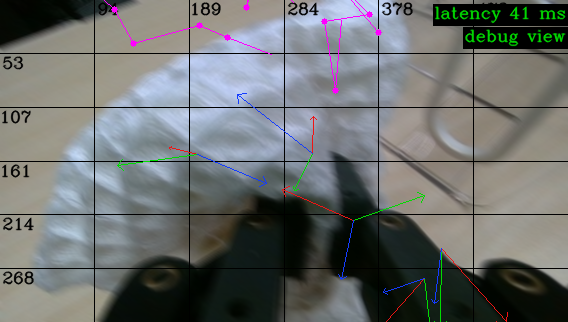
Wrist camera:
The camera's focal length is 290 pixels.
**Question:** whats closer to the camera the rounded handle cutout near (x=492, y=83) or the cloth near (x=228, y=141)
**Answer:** The cloth.

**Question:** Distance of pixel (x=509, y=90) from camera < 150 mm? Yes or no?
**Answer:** No.

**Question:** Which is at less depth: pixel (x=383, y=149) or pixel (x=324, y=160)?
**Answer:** Pixel (x=324, y=160).

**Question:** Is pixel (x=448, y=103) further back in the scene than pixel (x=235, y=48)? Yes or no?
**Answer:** Yes.

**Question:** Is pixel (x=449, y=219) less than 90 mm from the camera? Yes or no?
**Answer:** No.

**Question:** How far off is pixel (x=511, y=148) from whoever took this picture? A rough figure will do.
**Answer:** 190 mm.

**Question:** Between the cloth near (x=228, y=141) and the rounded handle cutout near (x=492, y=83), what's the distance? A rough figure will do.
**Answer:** 236 mm.

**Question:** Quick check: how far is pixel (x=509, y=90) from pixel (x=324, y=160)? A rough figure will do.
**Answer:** 216 mm.

